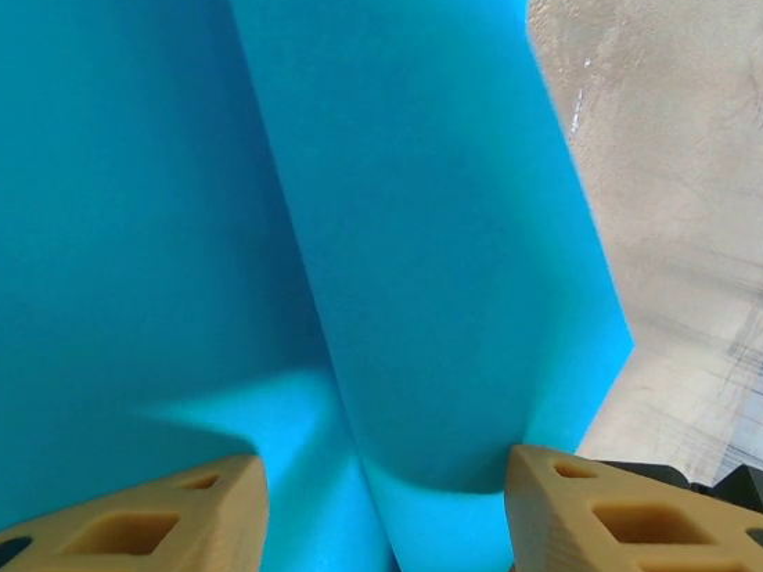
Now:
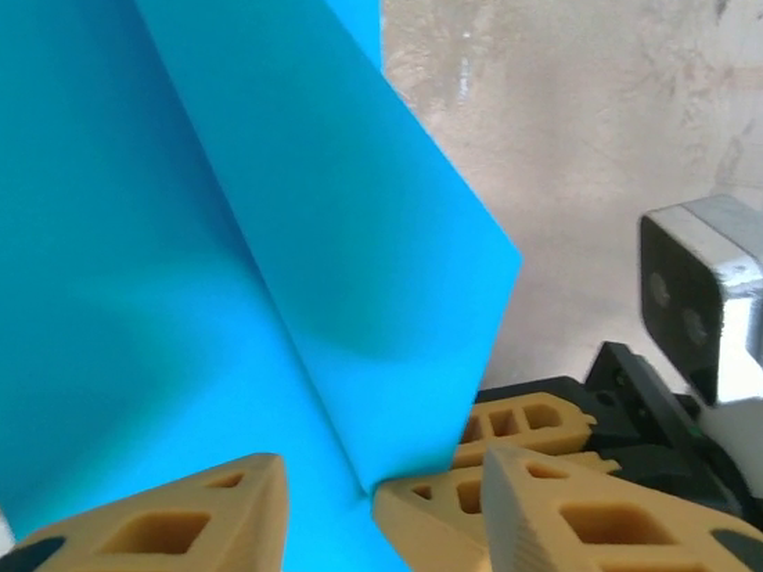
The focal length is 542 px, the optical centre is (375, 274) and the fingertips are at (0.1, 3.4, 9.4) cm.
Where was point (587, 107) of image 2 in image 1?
[688, 138]
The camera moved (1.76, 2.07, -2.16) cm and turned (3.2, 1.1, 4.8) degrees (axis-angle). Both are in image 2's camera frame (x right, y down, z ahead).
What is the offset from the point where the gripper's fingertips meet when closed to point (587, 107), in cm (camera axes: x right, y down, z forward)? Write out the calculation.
Match in image 1: (688, 138)
Lens distortion: small
With the camera's turn undone = (688, 138) rotated by (-3.2, -1.1, -4.8) degrees = (659, 146)
Disparity in x = 659 - 587 = 72 px
Pixels from centre = 659 - 375 = 284 px
Depth = (focal length * move right - pixels from centre * move ahead) / disparity = (542 * 1.76 - 284 * (-2.16)) / 72 = (953.92 - (-613.44)) / 72 = 1567.36 / 72 = 21.8 cm
Right of the camera = (x - centre x) * depth / focal length = (587 - 375) * 21.8 / 542 = 8.5 cm
Down from the camera = (y - centre y) * depth / focal length = (107 - 274) * 21.8 / 542 = -6.7 cm
From the fingertips = (right, down, depth) - fingertips = (8.5, -6.7, 21.8) - (0.1, 3.4, 9.4) = (8.4, -10.1, 12.4) cm
If I closed now, would that point be between the fingertips? no
